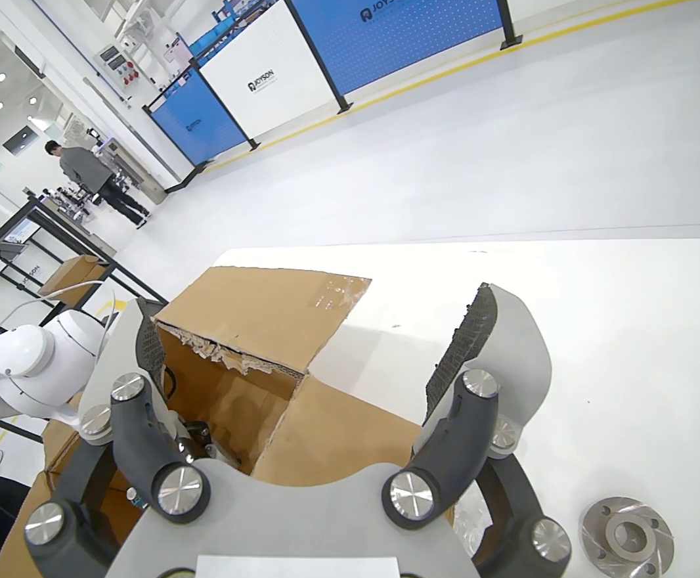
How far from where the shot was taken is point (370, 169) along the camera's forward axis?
79.28 inches

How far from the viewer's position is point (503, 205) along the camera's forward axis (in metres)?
1.337

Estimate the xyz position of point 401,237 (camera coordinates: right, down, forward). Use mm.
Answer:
(212, -230, 1488)

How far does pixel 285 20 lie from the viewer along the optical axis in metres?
2.497

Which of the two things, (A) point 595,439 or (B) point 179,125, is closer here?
(A) point 595,439

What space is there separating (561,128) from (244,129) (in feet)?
10.902

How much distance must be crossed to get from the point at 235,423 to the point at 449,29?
9.366ft

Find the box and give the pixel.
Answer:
(273,333)

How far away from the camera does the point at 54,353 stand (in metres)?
0.280

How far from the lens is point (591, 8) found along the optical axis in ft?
6.166

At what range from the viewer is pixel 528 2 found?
1935 millimetres

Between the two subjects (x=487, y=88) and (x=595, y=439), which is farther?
(x=487, y=88)

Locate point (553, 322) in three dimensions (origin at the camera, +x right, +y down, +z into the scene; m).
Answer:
(0.212, 0.036, 0.354)

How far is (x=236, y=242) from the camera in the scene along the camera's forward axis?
2.265 metres

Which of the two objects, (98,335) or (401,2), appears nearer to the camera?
(98,335)

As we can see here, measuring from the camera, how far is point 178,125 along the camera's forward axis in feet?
12.259

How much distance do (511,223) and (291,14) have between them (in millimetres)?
2614

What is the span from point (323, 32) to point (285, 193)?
1.453 meters
